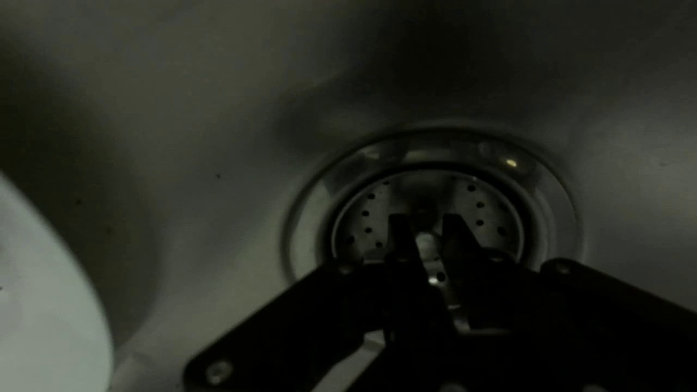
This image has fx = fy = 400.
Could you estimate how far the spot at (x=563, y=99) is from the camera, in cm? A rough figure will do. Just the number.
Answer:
12
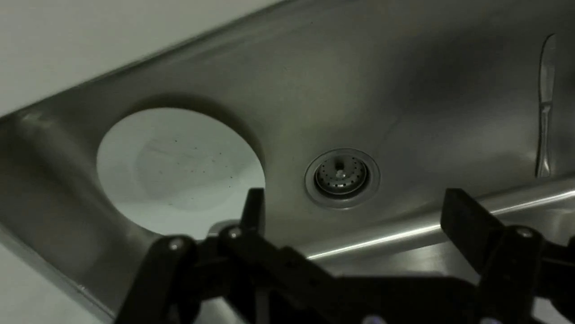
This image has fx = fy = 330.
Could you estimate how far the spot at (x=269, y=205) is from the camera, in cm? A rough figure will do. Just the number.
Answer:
53
